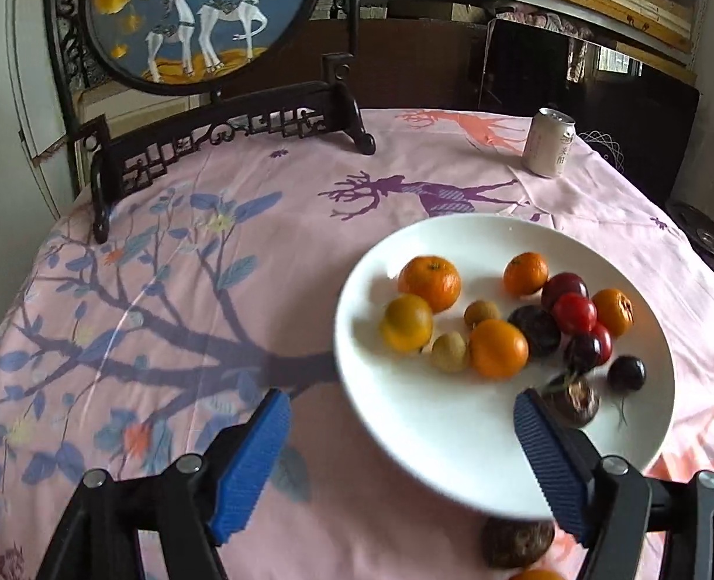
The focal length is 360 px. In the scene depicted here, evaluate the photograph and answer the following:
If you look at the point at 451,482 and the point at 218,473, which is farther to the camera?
the point at 451,482

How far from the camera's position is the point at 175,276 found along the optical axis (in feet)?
1.010

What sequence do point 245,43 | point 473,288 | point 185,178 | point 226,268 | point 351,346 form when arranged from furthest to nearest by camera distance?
point 185,178, point 245,43, point 226,268, point 473,288, point 351,346

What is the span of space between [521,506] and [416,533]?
0.198 feet

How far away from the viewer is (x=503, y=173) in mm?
430

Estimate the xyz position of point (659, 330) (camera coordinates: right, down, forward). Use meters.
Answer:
(0.238, 0.031, 0.209)

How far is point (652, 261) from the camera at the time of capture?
0.309m

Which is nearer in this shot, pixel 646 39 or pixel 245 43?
pixel 245 43

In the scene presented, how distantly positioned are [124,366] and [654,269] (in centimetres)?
52.8

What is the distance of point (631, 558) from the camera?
0.035 metres

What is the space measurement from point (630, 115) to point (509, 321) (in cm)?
128.7

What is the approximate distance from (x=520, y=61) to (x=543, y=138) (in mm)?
740

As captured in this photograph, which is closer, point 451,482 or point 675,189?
point 451,482

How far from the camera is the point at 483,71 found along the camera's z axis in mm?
922

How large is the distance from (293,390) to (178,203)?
293mm

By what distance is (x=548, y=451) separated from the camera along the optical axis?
0.261 ft

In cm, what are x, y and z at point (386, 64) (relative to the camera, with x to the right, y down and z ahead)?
(7.1, -70.8, 96.5)

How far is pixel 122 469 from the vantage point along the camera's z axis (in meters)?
0.183

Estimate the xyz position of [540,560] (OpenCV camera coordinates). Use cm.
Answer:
(9.9, 15.7, 14.2)

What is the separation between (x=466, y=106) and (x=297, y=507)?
3.924 feet

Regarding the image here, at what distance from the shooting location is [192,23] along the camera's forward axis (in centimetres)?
30.7

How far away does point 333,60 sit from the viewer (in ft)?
1.386

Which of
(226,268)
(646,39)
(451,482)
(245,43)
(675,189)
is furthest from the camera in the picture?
(675,189)
